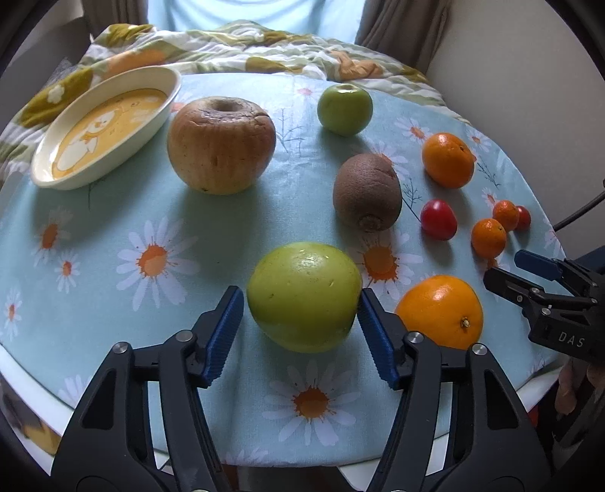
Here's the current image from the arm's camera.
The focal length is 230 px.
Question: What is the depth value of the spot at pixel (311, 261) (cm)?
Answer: Roughly 9.9 centimeters.

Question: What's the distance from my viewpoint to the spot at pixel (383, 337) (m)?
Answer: 0.077 meters from the camera.

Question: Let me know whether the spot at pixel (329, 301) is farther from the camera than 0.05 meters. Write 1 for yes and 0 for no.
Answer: 1

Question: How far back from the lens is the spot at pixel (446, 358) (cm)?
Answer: I'd estimate 6.5 centimeters.

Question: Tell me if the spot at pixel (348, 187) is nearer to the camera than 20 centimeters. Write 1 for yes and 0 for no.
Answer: 1

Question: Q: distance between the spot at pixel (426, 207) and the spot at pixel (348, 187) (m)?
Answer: roughly 0.072 meters

